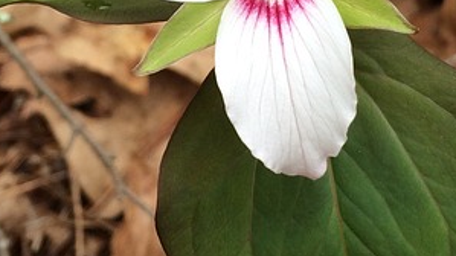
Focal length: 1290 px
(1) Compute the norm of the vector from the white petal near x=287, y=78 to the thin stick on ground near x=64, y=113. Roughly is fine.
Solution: 0.11 metres
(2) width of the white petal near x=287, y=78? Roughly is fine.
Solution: 0.02 metres
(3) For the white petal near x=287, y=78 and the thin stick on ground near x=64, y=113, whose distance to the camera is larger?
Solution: the thin stick on ground
